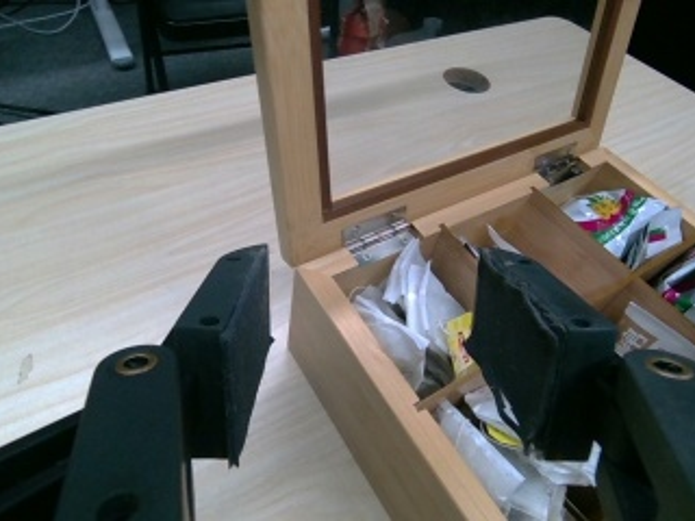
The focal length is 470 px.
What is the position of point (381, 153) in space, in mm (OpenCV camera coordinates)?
(16, -52, 227)

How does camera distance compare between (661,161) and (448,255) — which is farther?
(661,161)

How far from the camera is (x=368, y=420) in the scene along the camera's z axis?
0.200 meters

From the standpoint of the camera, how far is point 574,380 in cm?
7.4

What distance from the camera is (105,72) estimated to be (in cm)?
149.0

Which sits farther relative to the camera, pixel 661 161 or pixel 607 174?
pixel 661 161

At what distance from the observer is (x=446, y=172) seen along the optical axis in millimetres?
246

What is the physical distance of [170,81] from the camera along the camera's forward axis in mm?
1490

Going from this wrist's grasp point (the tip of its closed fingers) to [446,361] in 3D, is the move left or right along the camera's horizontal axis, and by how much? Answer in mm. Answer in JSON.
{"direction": "right", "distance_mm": 37}

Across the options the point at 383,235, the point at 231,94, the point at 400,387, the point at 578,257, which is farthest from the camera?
the point at 231,94

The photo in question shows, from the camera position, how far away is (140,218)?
31.4 centimetres

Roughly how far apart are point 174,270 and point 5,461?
9.51 inches

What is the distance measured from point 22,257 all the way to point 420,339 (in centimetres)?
24.8

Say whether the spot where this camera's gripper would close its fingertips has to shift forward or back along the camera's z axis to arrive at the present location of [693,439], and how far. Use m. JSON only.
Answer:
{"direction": "back", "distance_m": 0.059}

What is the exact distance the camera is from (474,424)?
19.3cm

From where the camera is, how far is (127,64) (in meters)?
1.502

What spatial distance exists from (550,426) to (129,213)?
30.5 cm

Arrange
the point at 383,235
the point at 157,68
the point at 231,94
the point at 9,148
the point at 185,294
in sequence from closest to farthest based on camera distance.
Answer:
the point at 383,235
the point at 185,294
the point at 9,148
the point at 231,94
the point at 157,68

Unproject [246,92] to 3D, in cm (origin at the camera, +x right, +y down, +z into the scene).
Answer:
(-9.2, -15.3, 42.7)

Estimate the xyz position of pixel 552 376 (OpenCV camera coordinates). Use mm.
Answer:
(32, 18, 75)

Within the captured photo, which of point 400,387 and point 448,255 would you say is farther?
point 448,255

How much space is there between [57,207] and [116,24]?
5.303 feet

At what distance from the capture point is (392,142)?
0.227m

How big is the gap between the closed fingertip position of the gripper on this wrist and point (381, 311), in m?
0.094

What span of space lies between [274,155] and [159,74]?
1032 mm

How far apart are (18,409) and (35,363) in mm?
25

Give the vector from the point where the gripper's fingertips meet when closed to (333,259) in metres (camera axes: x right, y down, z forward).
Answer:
(-0.013, -0.008, 0.104)
